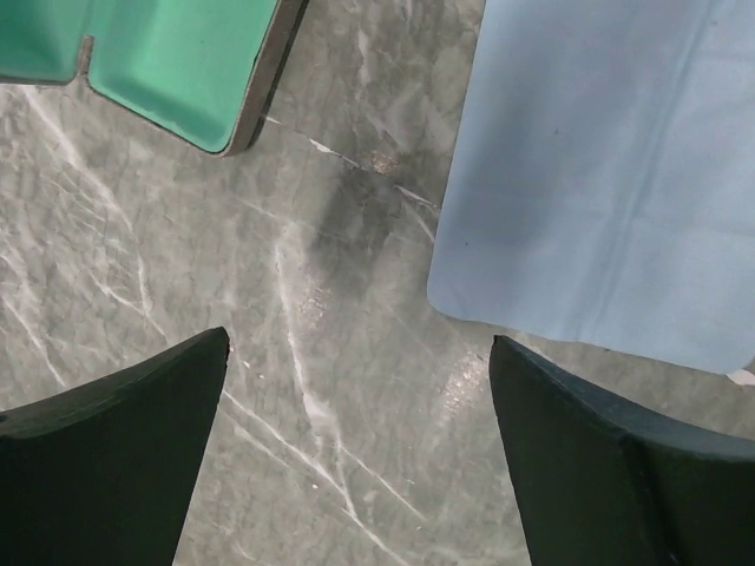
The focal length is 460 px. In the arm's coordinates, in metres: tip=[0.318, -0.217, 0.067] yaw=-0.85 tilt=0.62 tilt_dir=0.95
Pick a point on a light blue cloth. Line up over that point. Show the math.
Light blue cloth: pixel (598, 212)
Where the gripper would land: (383, 293)
Error right in the image ≈ 0.083 m
Error up in the image ≈ 0.038 m
Image right, in the arm's axes = (cos(yaw), sin(yaw)) = (cos(-0.85), sin(-0.85)) = (0.660, -0.751)
Image up, in the arm's axes = (-sin(yaw), cos(yaw)) = (0.751, 0.660)
Move = error right · image right + error up · image up = 0.083 · (0.660, -0.751) + 0.038 · (0.751, 0.660) = (0.083, -0.037) m
New position = tip + move = (0.318, -0.217) + (0.083, -0.037) = (0.401, -0.254) m
Length of the move = √(0.083² + (-0.037)²) = 0.091 m
Lined up to begin with (within 0.02 m)? 0.091 ≥ 0.02, so no
